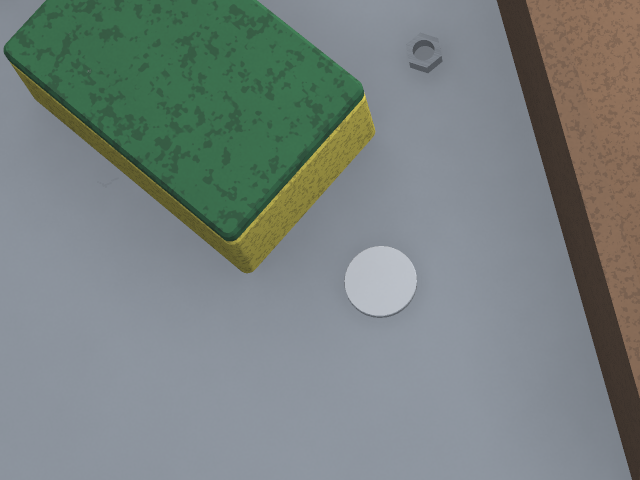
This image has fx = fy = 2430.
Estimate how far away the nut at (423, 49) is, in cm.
72.9
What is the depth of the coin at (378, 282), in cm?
70.9
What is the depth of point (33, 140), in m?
0.719
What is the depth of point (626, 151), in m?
0.694
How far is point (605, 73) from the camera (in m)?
0.701
